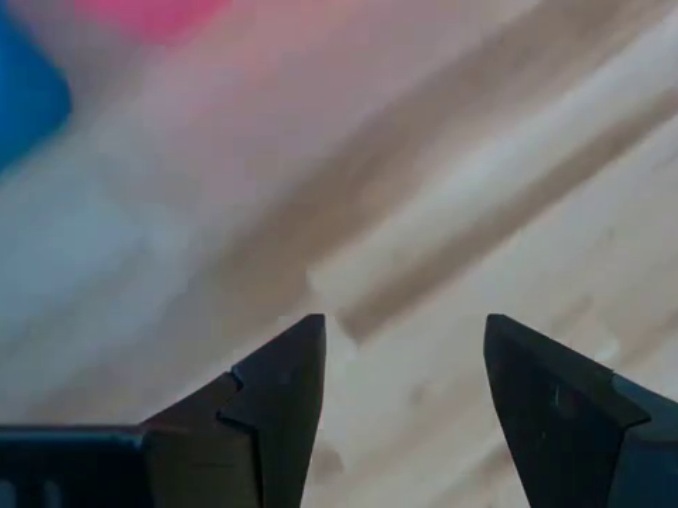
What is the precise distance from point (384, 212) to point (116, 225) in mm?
122

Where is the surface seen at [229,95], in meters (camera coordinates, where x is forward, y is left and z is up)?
(0.211, 0.049, 0.072)

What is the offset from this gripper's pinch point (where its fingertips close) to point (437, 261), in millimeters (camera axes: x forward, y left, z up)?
(115, -31, 16)

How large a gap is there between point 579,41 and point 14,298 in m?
0.29

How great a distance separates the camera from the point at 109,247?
213 mm

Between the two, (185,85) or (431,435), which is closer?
(185,85)

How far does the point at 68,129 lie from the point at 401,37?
0.15m

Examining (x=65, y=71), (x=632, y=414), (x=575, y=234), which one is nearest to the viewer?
(x=632, y=414)

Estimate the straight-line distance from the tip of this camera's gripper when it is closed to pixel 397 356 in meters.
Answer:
0.12

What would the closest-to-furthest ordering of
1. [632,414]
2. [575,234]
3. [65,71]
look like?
[632,414]
[65,71]
[575,234]

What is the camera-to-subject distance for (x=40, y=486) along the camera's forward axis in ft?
0.12

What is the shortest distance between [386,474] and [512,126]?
187 millimetres

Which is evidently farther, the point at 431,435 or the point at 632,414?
the point at 431,435

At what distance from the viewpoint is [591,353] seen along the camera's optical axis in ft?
0.77

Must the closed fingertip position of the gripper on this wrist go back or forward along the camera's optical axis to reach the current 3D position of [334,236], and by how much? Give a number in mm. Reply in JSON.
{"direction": "forward", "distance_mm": 111}

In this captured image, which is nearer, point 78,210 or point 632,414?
point 632,414

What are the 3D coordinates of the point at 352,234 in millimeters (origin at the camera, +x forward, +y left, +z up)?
(220, -7, 9)

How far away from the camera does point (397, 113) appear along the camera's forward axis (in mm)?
216

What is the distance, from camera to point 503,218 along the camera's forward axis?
0.735 feet

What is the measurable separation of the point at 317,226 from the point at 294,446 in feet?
0.49

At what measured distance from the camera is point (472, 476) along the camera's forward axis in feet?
0.77

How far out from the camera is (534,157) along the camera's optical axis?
222mm

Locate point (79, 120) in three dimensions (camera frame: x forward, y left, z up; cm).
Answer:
(20.8, 11.3, 5.8)

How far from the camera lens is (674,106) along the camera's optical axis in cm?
22.5

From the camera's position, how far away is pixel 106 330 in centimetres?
21.6

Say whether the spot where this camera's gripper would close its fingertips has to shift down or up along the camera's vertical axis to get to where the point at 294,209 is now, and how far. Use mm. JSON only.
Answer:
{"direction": "up", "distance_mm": 41}

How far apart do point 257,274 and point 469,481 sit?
155mm
